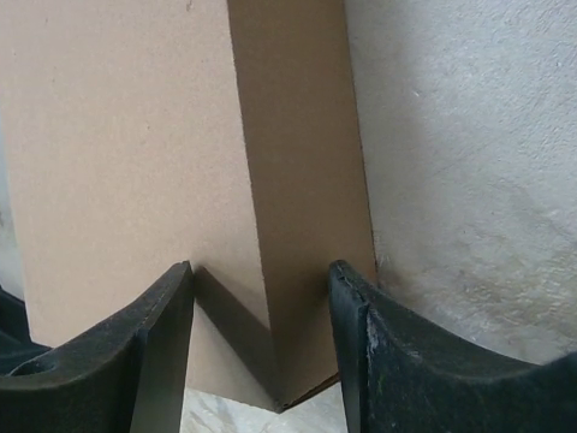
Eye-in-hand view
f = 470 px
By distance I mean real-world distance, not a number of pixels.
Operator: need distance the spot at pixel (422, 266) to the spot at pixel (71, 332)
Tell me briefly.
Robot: That's roughly 0.159 meters.
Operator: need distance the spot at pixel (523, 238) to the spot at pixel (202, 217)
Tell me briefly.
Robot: That's roughly 0.097 meters.
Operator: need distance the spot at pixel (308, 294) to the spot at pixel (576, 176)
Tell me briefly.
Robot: That's roughly 0.082 meters.
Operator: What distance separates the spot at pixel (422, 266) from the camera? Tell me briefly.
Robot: Roughly 0.166 meters.
